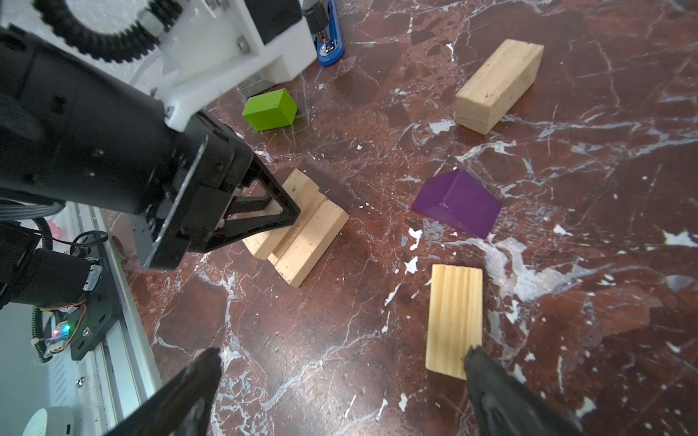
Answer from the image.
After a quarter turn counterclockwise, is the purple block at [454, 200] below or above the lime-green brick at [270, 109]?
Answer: above
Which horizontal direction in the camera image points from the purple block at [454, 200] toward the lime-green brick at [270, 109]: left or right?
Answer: left
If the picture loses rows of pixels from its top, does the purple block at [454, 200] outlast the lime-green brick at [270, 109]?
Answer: yes
